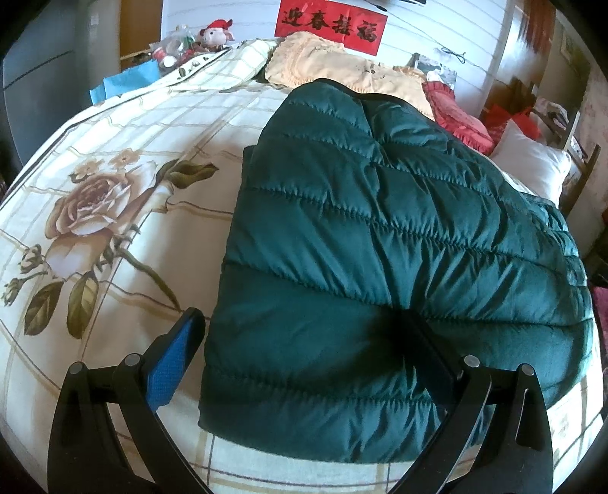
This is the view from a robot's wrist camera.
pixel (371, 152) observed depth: 13.0 cm.
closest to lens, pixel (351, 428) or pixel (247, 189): Pixel (351, 428).
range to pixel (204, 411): 8.1 cm.
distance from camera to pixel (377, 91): 67.0 cm.
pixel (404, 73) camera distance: 78.3 cm.
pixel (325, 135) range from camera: 13.3 cm.
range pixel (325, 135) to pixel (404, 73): 109.7 cm.
